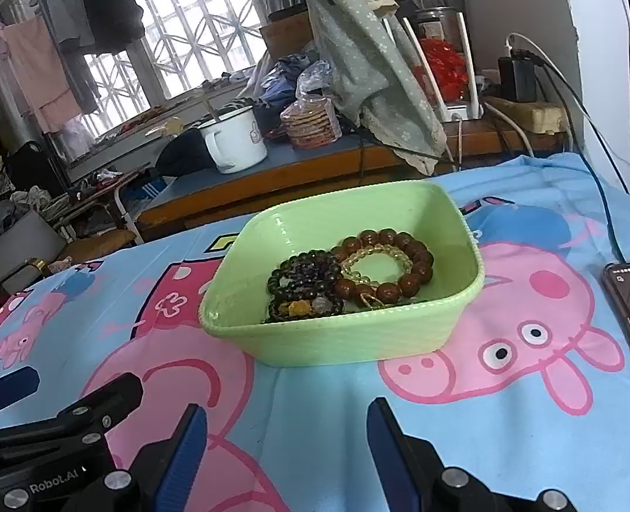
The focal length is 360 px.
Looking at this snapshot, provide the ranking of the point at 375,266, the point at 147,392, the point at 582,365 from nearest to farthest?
the point at 582,365
the point at 147,392
the point at 375,266

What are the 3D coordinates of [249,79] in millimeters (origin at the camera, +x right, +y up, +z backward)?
(-300, 888, -1605)

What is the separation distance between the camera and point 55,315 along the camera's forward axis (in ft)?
1.338

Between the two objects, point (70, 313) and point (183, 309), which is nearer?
point (183, 309)

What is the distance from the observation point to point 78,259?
1428 mm

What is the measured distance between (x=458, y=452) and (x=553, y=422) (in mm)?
56

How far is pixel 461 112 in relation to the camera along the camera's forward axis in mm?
478

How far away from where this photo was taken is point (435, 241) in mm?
276

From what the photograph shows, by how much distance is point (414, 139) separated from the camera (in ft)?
1.433

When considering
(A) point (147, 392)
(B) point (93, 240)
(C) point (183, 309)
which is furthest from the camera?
(B) point (93, 240)

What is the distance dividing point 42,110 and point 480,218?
6.411ft

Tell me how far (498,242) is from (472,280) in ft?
0.402

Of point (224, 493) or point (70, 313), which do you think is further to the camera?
point (70, 313)

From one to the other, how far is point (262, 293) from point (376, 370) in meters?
0.120

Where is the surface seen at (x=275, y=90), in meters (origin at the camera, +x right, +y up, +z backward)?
(-0.127, 0.595, -1.181)

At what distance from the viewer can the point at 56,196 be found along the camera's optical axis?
6.015ft

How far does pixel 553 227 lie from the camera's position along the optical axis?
0.272 meters

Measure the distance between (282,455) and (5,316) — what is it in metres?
0.667

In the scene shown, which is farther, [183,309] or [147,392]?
[183,309]

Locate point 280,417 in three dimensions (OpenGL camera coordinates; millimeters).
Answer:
(-20, -93, -192)

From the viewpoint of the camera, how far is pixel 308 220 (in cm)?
32.4

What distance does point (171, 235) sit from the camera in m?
0.513

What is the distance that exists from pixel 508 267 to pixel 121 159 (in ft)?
7.218
